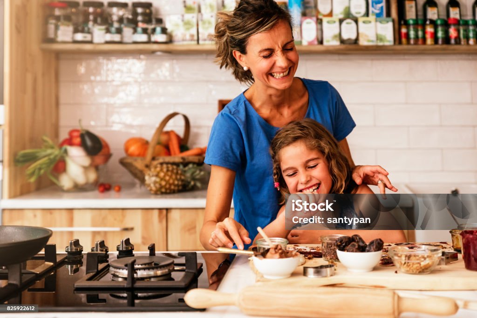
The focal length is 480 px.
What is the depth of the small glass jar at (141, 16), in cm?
300.0
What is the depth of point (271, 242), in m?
1.184
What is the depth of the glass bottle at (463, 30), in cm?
292.6
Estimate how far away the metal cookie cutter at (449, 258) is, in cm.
119.0
